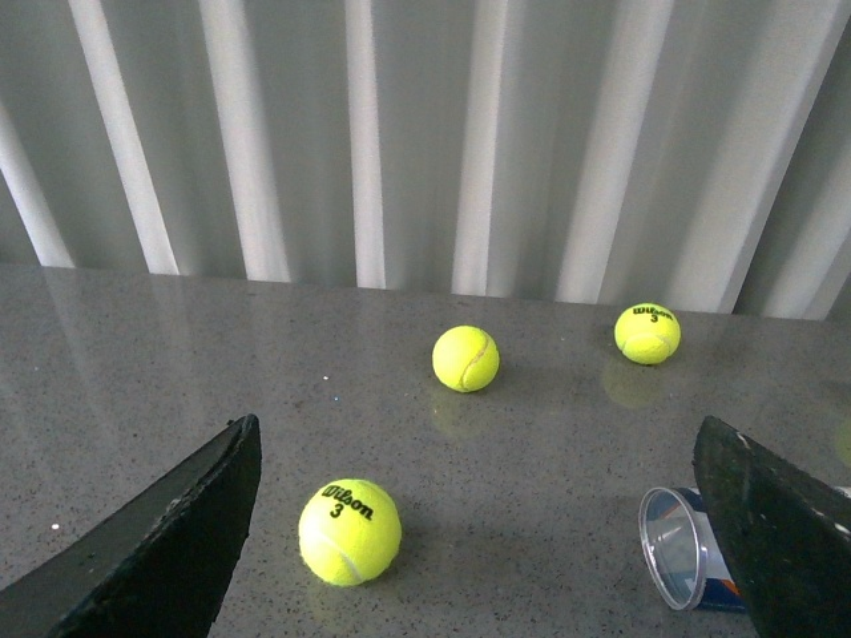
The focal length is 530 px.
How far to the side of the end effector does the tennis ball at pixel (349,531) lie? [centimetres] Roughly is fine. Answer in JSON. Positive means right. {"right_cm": -6}
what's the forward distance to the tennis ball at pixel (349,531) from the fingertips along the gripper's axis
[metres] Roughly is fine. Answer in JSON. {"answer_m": 0.14}
